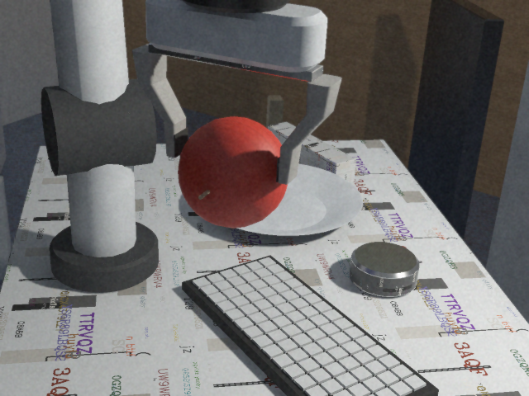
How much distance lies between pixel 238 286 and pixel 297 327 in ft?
0.330

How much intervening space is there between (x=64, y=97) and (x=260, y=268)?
313 millimetres

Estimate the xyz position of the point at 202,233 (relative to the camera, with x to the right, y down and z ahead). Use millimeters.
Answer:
(-85, 50, 1045)

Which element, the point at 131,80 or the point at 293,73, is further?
the point at 131,80

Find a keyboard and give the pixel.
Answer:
[300, 334]

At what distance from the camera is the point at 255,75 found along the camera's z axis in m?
3.887

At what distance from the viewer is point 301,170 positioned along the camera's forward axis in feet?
3.950

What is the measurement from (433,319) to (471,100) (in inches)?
58.63

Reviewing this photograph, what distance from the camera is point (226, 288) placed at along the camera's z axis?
35.22 inches

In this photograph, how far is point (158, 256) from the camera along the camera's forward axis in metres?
0.957

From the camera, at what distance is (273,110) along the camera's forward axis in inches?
106.16

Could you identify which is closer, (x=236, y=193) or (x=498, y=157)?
(x=236, y=193)

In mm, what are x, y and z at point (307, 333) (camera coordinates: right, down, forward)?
(46, 148, 823)

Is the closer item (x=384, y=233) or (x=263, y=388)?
(x=263, y=388)

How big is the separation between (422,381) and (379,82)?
9.408 feet

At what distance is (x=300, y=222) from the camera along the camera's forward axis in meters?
1.080

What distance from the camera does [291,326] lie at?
83.3 centimetres

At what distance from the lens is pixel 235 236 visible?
104.3 centimetres
